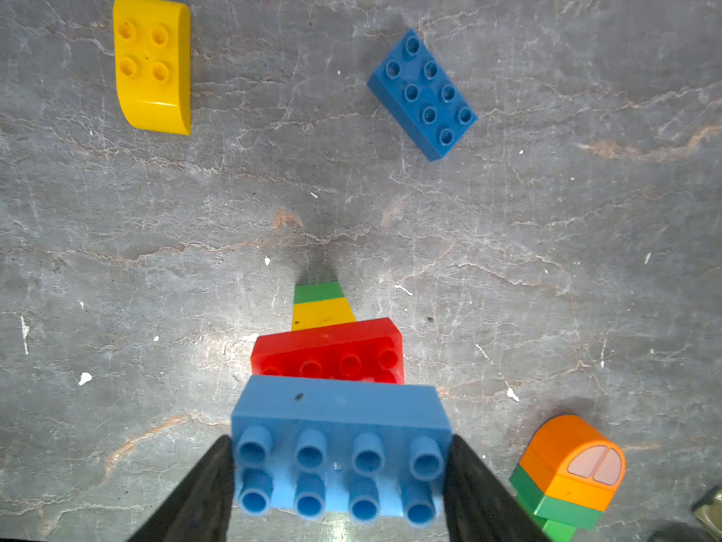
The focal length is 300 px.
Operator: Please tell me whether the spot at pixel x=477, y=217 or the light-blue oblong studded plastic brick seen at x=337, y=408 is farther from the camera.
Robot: The spot at pixel x=477, y=217.
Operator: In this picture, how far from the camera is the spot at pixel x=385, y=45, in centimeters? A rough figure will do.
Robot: 19 centimeters.
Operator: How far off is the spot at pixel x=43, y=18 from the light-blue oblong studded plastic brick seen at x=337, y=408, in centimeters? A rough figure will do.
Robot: 25 centimeters.
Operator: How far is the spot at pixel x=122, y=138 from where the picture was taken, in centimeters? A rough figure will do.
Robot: 17 centimeters.
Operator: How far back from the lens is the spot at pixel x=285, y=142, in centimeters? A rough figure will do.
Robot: 19 centimeters.
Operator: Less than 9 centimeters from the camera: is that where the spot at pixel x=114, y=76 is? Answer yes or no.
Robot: No.
